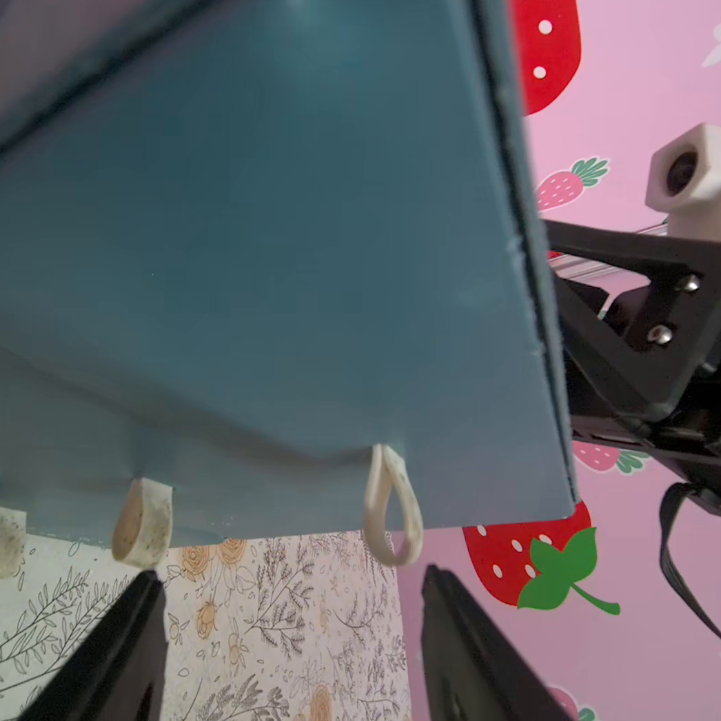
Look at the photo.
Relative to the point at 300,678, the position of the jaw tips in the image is higher.
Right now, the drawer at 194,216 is 7.6 centimetres from the gripper tips.
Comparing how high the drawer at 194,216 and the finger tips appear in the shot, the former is higher.
